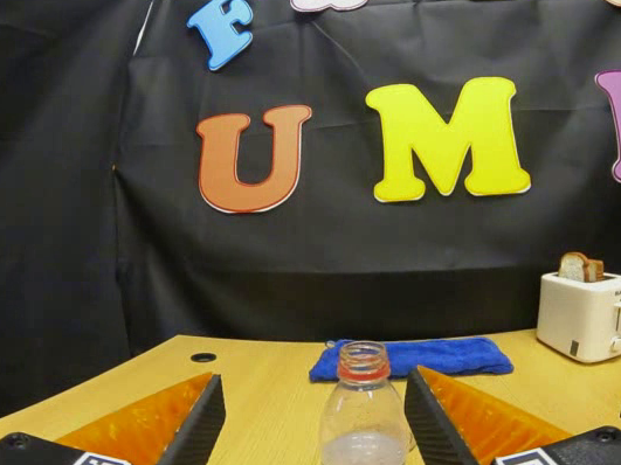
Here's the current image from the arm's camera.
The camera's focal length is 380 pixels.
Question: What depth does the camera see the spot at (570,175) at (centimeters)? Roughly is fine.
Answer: approximately 62 centimeters

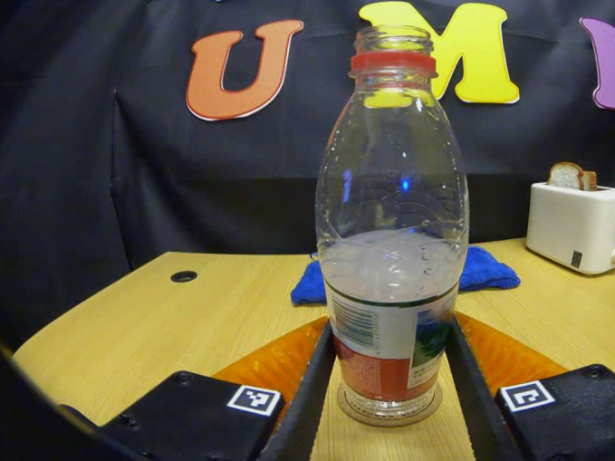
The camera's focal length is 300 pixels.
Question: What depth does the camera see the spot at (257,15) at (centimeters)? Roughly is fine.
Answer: approximately 50 centimeters

